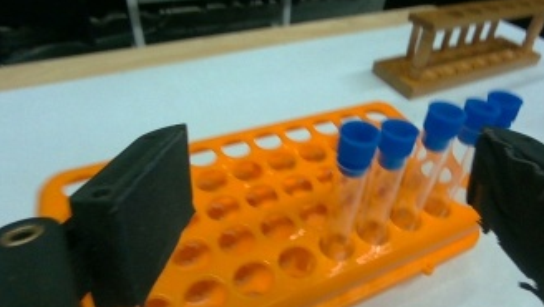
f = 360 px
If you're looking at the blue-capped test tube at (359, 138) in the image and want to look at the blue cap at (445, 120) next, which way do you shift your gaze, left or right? right
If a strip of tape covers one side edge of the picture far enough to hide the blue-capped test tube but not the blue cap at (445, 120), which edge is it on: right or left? left
